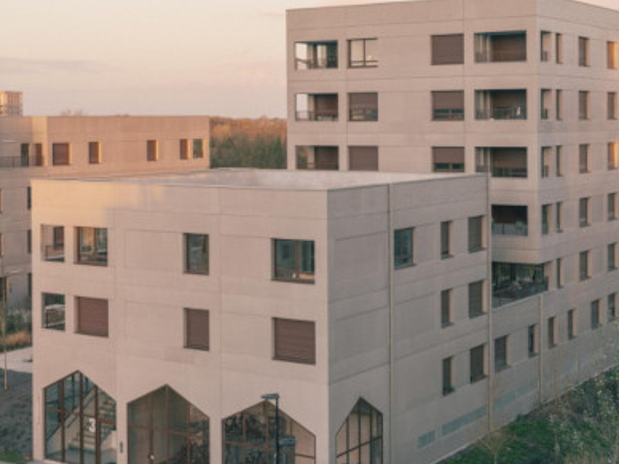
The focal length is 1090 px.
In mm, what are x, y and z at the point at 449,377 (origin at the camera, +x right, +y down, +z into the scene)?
(4925, 5172, 39697)

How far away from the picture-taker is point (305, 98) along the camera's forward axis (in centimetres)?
5362

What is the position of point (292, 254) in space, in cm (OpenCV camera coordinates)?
(-52, 68, 3311)

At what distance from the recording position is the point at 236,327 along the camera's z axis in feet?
111

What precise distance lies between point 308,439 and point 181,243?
737 cm

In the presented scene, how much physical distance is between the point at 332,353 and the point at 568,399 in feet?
60.2

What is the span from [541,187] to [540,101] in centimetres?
376

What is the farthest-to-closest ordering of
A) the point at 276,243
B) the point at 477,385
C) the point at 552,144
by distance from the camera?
the point at 552,144
the point at 477,385
the point at 276,243

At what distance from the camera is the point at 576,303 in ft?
172

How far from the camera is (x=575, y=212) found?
52382mm

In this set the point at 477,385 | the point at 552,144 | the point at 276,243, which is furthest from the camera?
the point at 552,144

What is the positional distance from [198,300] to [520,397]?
1683cm

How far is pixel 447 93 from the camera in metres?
49.9

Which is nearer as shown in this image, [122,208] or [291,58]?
[122,208]

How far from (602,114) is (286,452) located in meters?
29.3

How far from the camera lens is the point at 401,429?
3611 cm

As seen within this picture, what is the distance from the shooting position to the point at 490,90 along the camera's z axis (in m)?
49.4

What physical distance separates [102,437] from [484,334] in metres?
14.9

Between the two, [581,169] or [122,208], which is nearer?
[122,208]

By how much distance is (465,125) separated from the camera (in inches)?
1952

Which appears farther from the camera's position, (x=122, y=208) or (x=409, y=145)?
(x=409, y=145)

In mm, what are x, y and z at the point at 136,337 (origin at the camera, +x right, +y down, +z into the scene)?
(-5717, 3493, 35707)

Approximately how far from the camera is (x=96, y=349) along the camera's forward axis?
36636 millimetres
